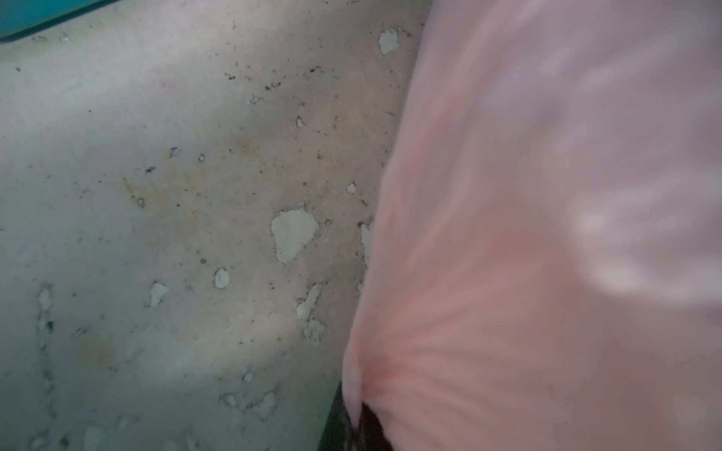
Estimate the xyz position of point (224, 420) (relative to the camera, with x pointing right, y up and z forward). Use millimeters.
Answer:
(-46, -59, 92)

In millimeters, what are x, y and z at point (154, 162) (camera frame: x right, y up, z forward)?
(-79, 32, 102)

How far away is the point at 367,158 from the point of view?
4.48 inches

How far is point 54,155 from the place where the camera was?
0.321ft

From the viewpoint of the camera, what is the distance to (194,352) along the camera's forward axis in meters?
0.09

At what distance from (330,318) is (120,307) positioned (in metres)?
0.08

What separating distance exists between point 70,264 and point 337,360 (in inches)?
4.14

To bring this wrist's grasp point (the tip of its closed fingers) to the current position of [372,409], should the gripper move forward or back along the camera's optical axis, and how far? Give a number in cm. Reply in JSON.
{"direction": "back", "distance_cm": 1.7}

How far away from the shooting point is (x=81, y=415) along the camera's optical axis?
8.7 centimetres

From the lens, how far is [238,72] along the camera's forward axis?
112mm

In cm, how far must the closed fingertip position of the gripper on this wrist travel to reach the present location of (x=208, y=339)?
5.6

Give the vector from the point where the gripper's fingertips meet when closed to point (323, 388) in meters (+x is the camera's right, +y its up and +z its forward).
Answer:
(-0.010, 0.000, 0.004)

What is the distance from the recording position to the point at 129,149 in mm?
102

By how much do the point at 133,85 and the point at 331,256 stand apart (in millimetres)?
106

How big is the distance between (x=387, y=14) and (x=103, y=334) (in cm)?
17.7

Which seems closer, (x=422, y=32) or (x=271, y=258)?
(x=271, y=258)

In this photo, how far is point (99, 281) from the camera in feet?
0.31

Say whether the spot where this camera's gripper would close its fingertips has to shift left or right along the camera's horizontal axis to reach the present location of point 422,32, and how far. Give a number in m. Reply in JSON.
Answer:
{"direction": "right", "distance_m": 0.036}

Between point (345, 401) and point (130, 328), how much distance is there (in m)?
0.08

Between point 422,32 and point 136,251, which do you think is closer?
point 136,251

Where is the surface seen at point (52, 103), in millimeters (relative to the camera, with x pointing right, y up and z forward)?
(-118, 54, 100)

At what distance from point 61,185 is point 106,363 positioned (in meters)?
0.07

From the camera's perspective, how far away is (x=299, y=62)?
0.12 metres

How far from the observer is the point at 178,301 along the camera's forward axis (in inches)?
3.78
